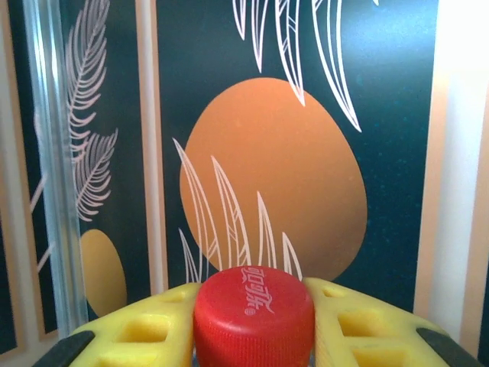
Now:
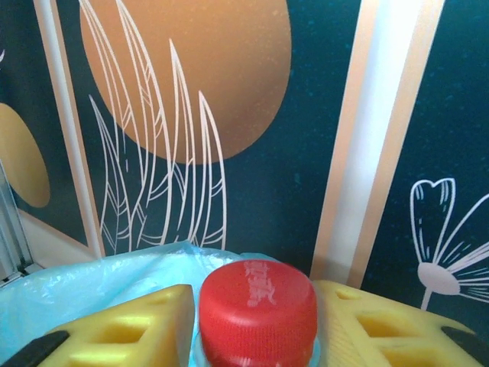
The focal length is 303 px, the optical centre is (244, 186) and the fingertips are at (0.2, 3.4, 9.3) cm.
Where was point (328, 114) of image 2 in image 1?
[405, 257]
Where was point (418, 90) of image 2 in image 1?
out of view
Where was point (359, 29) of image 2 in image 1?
[427, 187]
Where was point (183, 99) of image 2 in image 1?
[268, 237]
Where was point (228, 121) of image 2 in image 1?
[311, 258]
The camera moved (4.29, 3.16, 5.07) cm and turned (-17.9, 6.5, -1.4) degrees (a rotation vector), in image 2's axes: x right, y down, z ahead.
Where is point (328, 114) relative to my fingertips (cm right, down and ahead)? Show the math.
Same point in image 1: (405, 257)
Lens distortion: small
Corrected for the turn = (405, 257) rotated by (17.9, -6.5, 1.4) degrees = (359, 163)
Shift in y = 163 - 114 = 49 px
Pixels from centre = 163 - 186 = -23 px
Depth = (focal length · move down - pixels from centre · move ahead) / shift = (303 · 3.16 - (-23) · 5.07) / 49 = (957.48 - (-116.61)) / 49 = 1074.09 / 49 = 21.9 cm
Right of the camera = (x - centre x) · depth / focal length = (328 - 244) · 21.9 / 303 = 6.1 cm
Down from the camera = (y - centre y) · depth / focal length = (114 - 186) · 21.9 / 303 = -5.2 cm
Offset = (right, down, depth) - fingertips = (6.1, -5.2, 21.9) - (0.2, 3.4, 9.3) = (5.9, -8.6, 12.6) cm
Between the fingers? no
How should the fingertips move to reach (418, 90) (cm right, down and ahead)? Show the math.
Same point in image 1: out of view, so can't triangulate
Depth by eye ≈ 17.8 cm
Right of the camera ≈ 10.4 cm
Down from the camera ≈ -5.7 cm
Offset = (right, down, depth) - fingertips = (10.4, -5.7, 17.8) - (0.2, 3.4, 9.3) = (10.2, -9.1, 8.5) cm
Between the fingers? no
